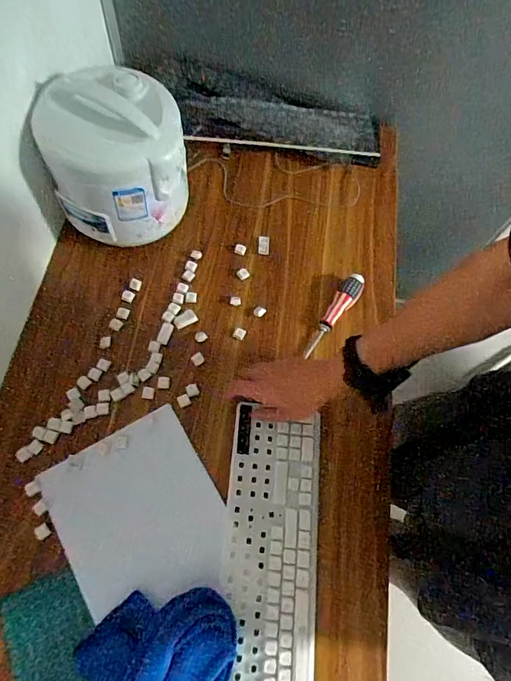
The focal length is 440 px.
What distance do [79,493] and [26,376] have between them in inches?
7.72

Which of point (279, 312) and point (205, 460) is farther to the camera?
point (279, 312)

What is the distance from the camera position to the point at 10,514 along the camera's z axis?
585 millimetres

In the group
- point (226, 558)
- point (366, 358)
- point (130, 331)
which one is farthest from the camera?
point (130, 331)

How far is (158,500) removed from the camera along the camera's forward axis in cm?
60.7

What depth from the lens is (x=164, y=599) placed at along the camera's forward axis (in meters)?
0.561

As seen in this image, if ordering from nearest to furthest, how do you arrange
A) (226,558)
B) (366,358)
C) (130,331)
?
(366,358)
(226,558)
(130,331)

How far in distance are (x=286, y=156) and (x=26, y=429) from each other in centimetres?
67.6

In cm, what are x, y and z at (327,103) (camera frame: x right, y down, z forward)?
(15.4, -50.8, 93.8)

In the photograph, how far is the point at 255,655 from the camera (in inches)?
21.34

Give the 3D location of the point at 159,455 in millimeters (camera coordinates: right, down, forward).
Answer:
(-139, 167, 635)

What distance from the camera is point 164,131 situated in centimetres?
61.6

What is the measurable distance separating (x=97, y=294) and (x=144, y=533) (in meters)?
0.394

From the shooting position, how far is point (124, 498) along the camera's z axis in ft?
1.985

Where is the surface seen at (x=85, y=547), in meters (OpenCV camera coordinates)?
(-0.224, 0.273, 0.576)

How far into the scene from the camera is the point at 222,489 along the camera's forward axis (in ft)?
2.022

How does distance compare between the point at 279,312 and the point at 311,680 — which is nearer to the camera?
the point at 311,680

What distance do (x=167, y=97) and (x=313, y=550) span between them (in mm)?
687

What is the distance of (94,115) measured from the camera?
621mm

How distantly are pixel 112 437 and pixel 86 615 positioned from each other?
224 millimetres

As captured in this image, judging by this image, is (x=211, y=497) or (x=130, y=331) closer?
(x=211, y=497)

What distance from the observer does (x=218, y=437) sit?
0.645 m

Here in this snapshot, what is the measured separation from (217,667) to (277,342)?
1.447 ft
